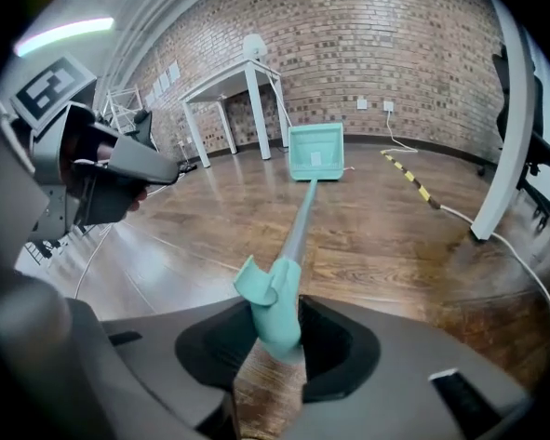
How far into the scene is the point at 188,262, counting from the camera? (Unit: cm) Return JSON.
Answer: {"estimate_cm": 32.1}
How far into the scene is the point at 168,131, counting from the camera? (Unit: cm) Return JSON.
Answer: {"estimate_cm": 184.2}
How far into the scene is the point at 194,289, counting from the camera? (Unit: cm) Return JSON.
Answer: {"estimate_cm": 25.6}
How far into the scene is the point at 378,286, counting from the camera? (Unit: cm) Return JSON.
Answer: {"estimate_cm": 19.3}
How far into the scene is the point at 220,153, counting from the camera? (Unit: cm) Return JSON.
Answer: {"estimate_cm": 178.7}
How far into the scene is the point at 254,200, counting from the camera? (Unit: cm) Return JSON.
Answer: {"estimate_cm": 52.2}
